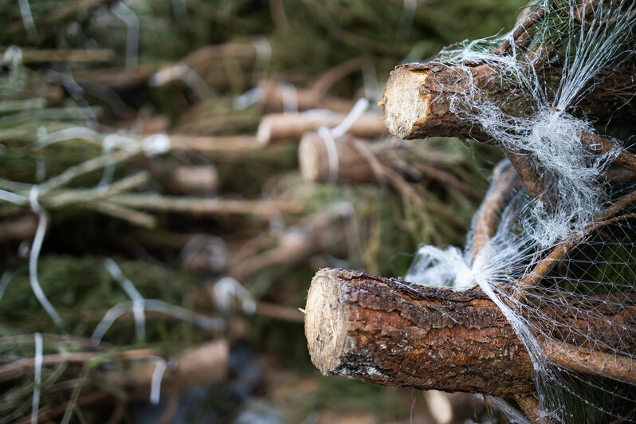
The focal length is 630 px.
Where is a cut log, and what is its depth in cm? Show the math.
Pixel: (412, 335)
Edge pixels: (307, 310), (531, 364)
Apparent span = √((531 − 307)² + (364 − 310)²) = 230 px
Real span ≈ 18.4 cm
Distance from the camera = focal length × real span / apparent span = 630 × 18.4 / 230 = 50.4 cm
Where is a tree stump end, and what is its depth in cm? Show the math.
Pixel: (325, 322)
Edge pixels: (322, 269), (326, 374)
Apparent span = √((326 − 322)² + (374 − 269)²) = 105 px
Real span ≈ 8.4 cm
Distance from the camera = focal length × real span / apparent span = 630 × 8.4 / 105 = 50.4 cm
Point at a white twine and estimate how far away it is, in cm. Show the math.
Pixel: (37, 255)
Edge pixels: (32, 186), (57, 325)
Apparent span = √((57 − 32)² + (325 − 186)²) = 141 px
Real span ≈ 21.0 cm
Distance from the camera = focal length × real span / apparent span = 630 × 21.0 / 141 = 93.8 cm
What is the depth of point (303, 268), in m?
1.265
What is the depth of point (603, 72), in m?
0.541
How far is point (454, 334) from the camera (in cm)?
50.5
